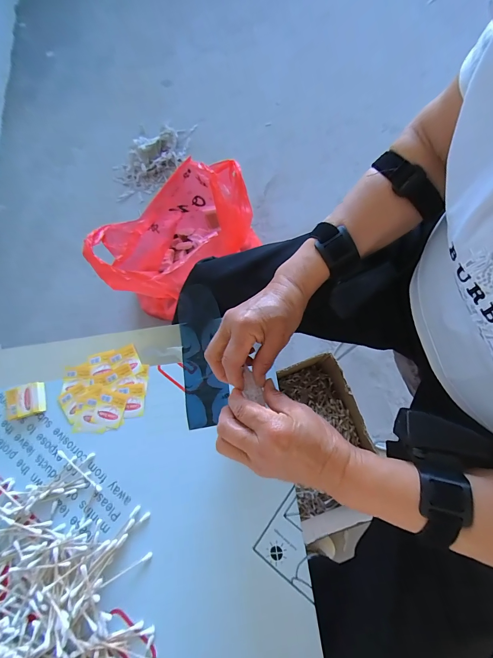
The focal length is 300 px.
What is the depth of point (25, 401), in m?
0.398
